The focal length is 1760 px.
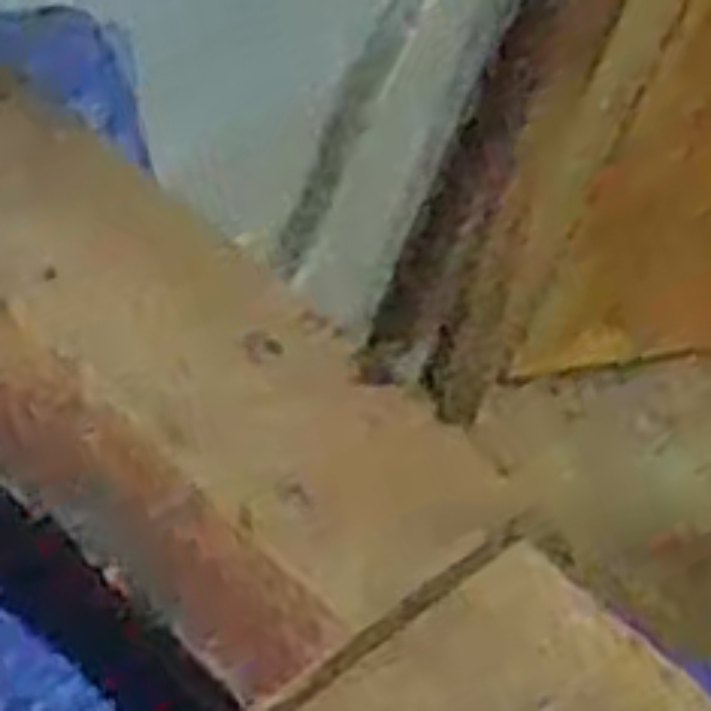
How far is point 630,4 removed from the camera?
65.16 inches

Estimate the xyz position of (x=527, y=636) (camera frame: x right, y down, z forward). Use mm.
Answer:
(68, 111, 697)

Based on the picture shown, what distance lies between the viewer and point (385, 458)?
0.728 meters

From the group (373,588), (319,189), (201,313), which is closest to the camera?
(373,588)

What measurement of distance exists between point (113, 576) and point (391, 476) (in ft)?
0.429

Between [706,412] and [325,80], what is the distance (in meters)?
0.560

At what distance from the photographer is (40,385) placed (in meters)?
0.712

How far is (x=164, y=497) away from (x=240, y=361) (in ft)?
0.286

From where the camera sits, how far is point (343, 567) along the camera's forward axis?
0.679m

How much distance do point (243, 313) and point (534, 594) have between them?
17.9cm

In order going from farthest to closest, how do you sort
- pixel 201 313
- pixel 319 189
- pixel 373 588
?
1. pixel 319 189
2. pixel 201 313
3. pixel 373 588

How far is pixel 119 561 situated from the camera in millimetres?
657

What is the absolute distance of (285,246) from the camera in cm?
165.2

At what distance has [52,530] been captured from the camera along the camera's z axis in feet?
2.178

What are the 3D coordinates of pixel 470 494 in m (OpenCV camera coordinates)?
(0.048, 0.058, 0.738)

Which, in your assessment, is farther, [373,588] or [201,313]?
[201,313]

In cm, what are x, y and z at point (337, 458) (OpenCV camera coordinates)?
(-0.8, 4.3, 72.5)

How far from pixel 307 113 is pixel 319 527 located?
3.114 ft

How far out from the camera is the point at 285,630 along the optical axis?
66.1 cm

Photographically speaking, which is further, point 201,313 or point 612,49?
point 612,49

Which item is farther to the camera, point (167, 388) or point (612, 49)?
point (612, 49)

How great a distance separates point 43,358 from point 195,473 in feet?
0.273

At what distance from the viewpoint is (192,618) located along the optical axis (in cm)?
65.4
